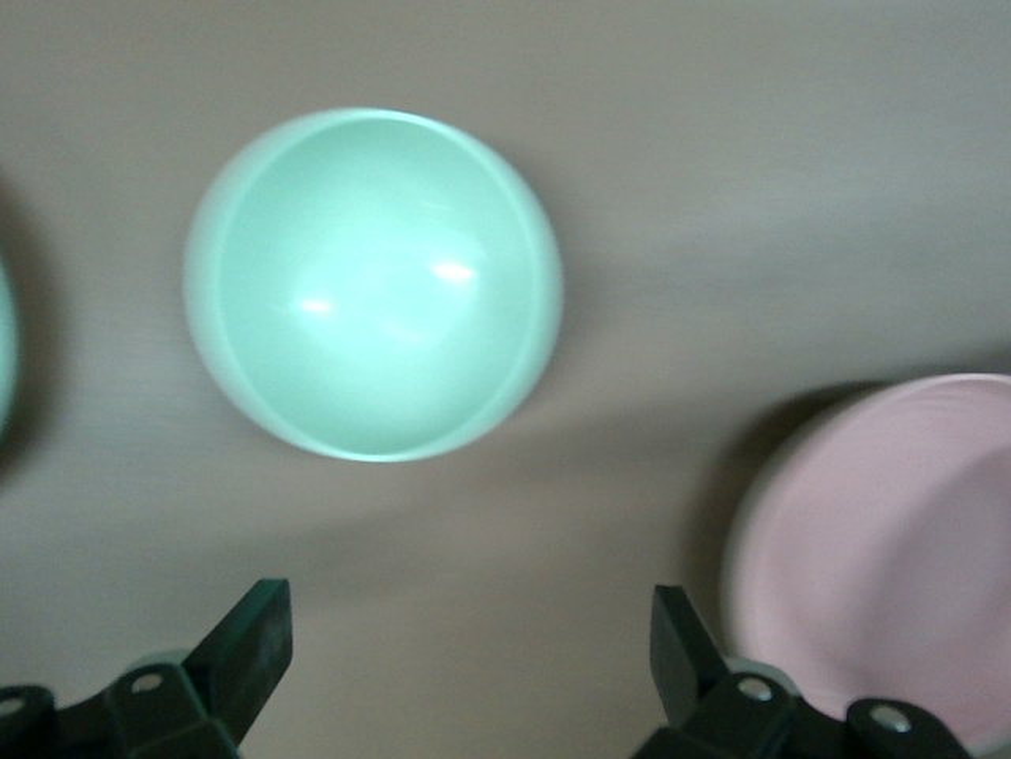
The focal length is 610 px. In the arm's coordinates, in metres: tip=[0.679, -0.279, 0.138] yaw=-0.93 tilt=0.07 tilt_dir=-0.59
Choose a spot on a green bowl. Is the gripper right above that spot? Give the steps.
Green bowl: at (376, 285)
Spot straight below the gripper: (470, 497)
Offset right in the picture ~ -0.039 m
Offset up in the picture ~ 0.101 m
Picture right, in the arm's axes = (cos(yaw), sin(yaw)) = (cos(-0.93), sin(-0.93)) = (0.598, -0.802)
Picture up, in the arm's axes = (-sin(yaw), cos(yaw)) = (0.802, 0.598)
Move = offset right * picture right + offset up * picture up = -0.039 * (0.598, -0.802) + 0.101 * (0.802, 0.598) = (0.058, 0.092) m
Goal = tip + move = (0.679, -0.279) + (0.058, 0.092) = (0.737, -0.187) m
Distance to move = sqrt(0.058**2 + 0.092**2) = 0.109 m
Lined up (within 0.02 m)? 0.109 >= 0.02, so no
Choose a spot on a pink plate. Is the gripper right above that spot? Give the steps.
Pink plate: at (902, 554)
Spot straight below the gripper: (470, 497)
Offset right in the picture ~ 0.217 m
Offset up in the picture ~ -0.036 m
Picture right, in the arm's axes = (cos(yaw), sin(yaw)) = (cos(-0.93), sin(-0.93)) = (0.598, -0.802)
Picture up, in the arm's axes = (-sin(yaw), cos(yaw)) = (0.802, 0.598)
Move = offset right * picture right + offset up * picture up = 0.217 * (0.598, -0.802) + (-0.036) * (0.802, 0.598) = (0.101, -0.196) m
Goal = tip + move = (0.679, -0.279) + (0.101, -0.196) = (0.780, -0.475) m
Distance to move = sqrt(0.101**2 + (-0.196)**2) = 0.220 m
Lined up (within 0.02 m)? 0.220 >= 0.02, so no
